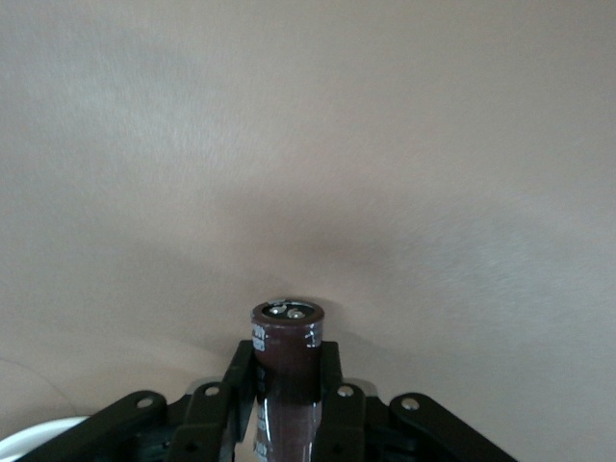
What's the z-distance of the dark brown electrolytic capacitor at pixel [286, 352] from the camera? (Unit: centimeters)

13.9

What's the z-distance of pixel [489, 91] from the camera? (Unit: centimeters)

16.6

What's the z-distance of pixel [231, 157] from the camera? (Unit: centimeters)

16.5

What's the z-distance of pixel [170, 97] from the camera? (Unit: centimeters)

16.0

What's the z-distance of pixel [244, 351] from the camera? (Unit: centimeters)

15.1

